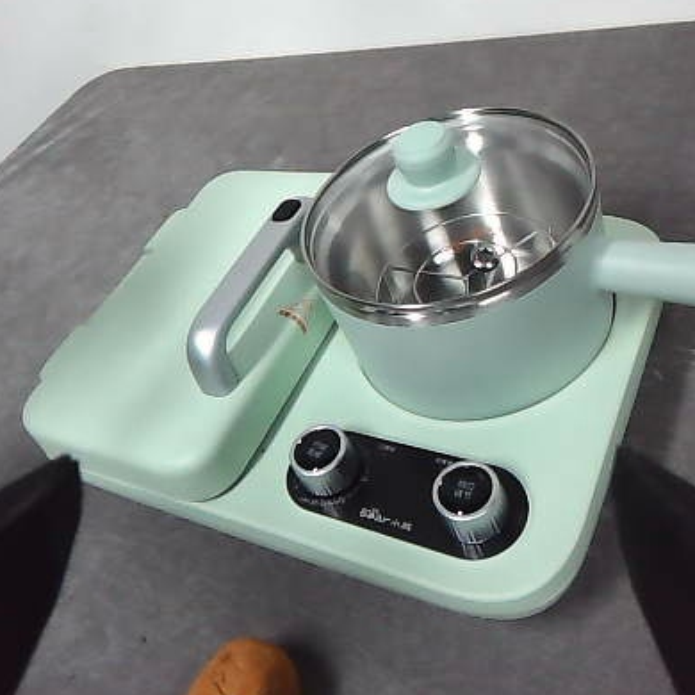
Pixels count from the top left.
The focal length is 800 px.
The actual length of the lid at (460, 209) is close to 153 mm.
